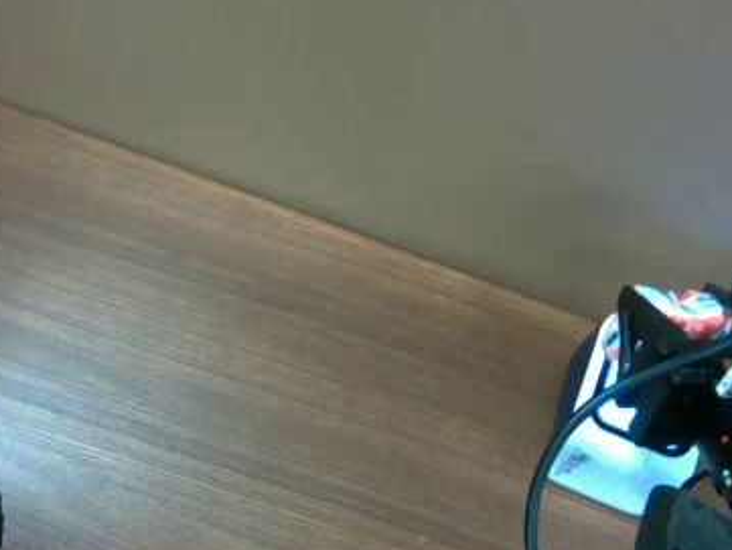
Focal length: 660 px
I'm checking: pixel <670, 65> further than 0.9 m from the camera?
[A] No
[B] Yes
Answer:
A
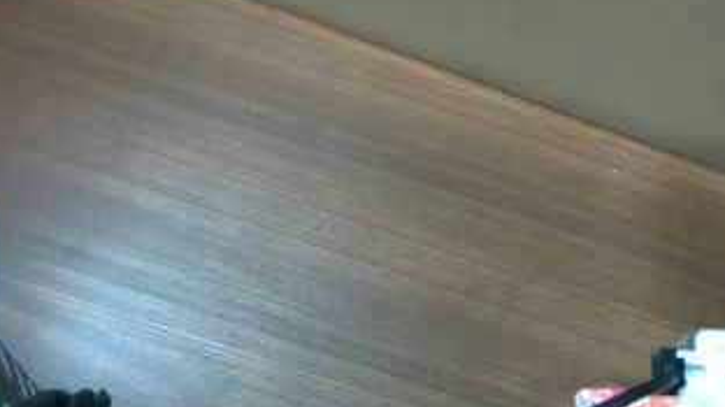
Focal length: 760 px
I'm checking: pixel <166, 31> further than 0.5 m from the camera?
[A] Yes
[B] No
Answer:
A
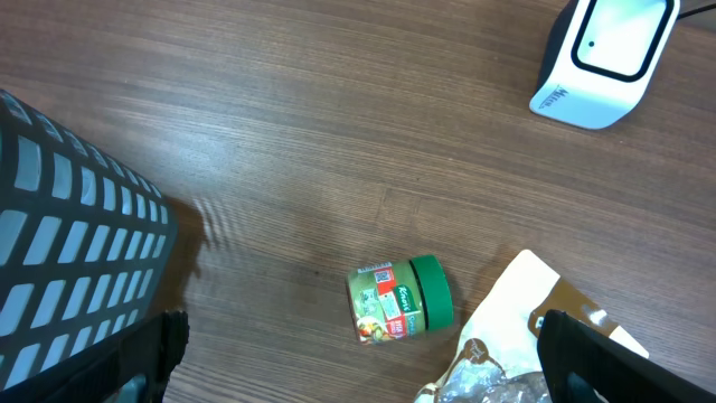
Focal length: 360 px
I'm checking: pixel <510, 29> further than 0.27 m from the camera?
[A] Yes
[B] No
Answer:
A
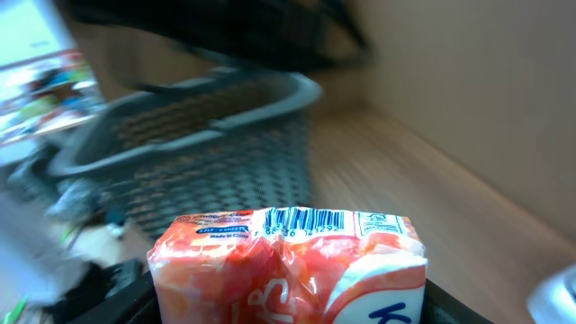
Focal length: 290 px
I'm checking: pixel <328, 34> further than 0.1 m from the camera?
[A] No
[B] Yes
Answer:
B
